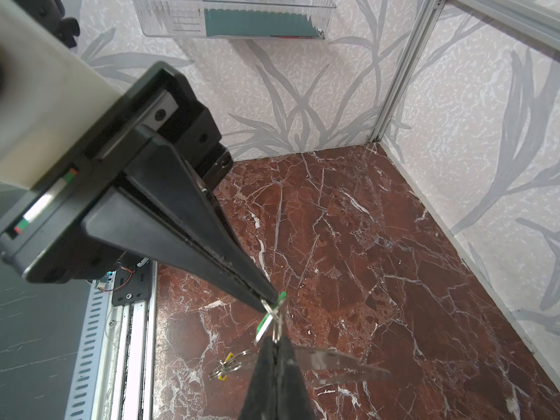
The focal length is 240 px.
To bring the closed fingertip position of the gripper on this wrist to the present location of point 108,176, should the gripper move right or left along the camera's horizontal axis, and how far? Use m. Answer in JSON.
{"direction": "left", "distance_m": 0.064}

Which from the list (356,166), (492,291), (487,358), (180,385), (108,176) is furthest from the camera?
(356,166)

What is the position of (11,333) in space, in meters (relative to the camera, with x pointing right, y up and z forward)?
(-0.503, -0.216, 0.423)

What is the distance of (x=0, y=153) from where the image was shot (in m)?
0.07

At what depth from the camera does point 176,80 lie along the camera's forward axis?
107 millimetres

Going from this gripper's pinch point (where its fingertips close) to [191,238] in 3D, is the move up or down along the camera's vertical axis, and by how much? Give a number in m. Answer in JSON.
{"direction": "up", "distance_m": 0.040}

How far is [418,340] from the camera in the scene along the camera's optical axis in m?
0.47

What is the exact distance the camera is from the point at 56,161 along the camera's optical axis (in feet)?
0.31

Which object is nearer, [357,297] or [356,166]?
[357,297]

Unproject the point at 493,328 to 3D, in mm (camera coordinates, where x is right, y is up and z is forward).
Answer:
(438, -228, 497)

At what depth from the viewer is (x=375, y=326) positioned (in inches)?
18.97

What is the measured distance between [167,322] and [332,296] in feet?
1.11

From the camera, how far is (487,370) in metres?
0.45

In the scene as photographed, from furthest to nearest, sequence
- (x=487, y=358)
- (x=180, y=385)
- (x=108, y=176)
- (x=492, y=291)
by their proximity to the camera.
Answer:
1. (x=492, y=291)
2. (x=487, y=358)
3. (x=180, y=385)
4. (x=108, y=176)

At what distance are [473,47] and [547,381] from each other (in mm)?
640

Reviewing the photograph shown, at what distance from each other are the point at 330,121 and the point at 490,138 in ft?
1.35

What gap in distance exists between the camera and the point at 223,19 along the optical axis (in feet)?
1.52

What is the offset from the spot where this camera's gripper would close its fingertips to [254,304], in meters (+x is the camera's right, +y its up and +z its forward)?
(-0.007, 0.014, 0.005)

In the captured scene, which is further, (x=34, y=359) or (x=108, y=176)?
(x=34, y=359)

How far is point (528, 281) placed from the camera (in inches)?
19.72

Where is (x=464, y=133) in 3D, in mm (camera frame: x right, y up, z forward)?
(441, 171, 582)

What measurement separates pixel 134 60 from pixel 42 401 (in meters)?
0.64

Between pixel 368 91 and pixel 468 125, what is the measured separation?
0.29m

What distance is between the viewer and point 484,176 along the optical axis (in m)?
0.55

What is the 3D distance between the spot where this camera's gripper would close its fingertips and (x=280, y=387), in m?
0.03

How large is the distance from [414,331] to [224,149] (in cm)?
52.4

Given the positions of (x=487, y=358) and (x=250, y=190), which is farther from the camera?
(x=250, y=190)
